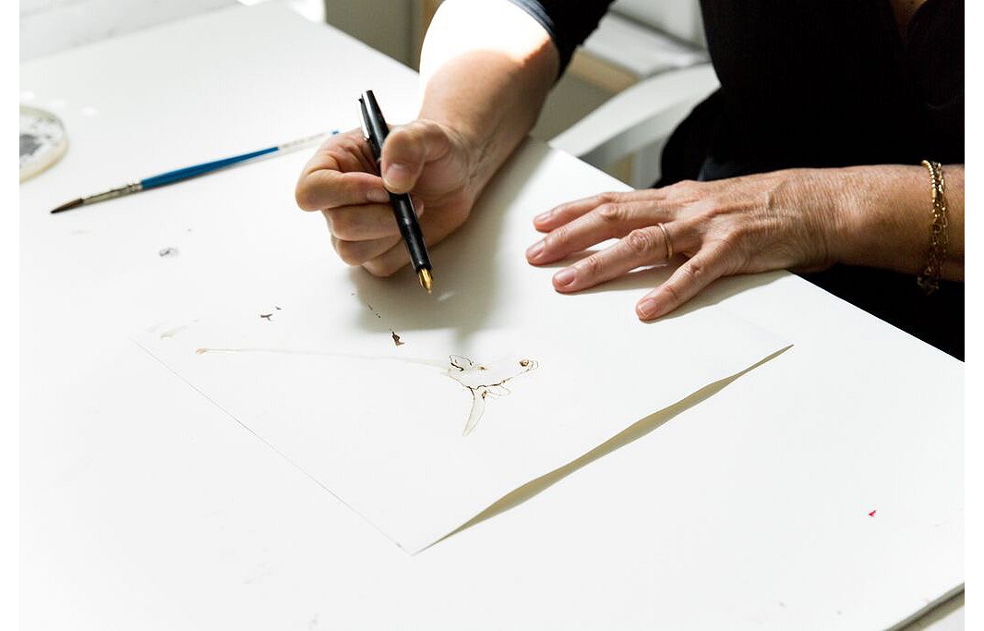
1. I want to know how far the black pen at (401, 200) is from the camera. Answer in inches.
approx. 34.2 in
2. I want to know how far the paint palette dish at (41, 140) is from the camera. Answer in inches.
approx. 38.1 in
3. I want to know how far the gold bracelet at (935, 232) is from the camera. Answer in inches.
approx. 35.8 in
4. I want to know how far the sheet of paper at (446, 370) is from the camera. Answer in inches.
approx. 31.8 in
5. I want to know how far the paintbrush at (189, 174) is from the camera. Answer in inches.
approx. 37.3 in
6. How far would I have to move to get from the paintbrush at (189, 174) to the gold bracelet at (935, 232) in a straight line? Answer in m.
approx. 0.444 m
